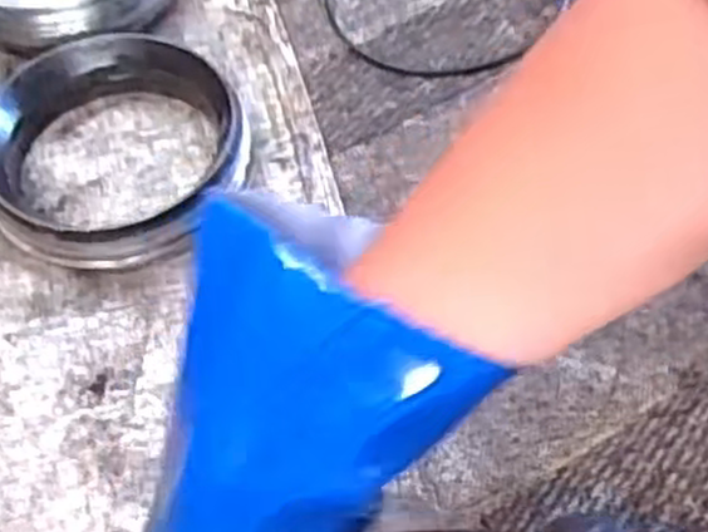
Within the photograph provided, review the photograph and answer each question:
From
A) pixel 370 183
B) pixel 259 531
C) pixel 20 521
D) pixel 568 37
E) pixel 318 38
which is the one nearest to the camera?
pixel 568 37

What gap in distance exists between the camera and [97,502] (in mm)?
501

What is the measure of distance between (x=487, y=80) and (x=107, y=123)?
0.801 ft

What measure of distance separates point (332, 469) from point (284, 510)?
0.023 m

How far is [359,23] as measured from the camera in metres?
0.693

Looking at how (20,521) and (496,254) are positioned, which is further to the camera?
(20,521)

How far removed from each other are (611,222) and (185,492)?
170 mm

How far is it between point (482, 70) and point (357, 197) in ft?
0.430

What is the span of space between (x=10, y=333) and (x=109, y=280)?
6.1 cm

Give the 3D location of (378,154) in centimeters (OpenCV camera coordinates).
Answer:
(1.5, -6.8, 63.1)

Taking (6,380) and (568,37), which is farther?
(6,380)

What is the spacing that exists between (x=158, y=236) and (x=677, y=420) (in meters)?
0.299

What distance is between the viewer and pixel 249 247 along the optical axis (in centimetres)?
31.8

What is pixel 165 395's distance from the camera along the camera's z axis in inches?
21.05

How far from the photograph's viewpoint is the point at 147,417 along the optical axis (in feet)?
1.726

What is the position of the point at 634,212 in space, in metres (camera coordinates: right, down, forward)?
(0.078, -0.015, 0.280)

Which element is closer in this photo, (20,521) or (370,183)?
(20,521)

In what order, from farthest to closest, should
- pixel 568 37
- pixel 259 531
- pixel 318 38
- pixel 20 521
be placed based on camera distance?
pixel 318 38
pixel 20 521
pixel 259 531
pixel 568 37

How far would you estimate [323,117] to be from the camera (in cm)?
64.4

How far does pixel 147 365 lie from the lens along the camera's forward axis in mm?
546

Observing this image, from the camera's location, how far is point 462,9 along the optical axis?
698 millimetres

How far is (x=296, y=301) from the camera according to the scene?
0.314 meters

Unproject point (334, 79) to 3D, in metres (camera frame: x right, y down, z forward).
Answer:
(-0.012, -0.120, 0.664)
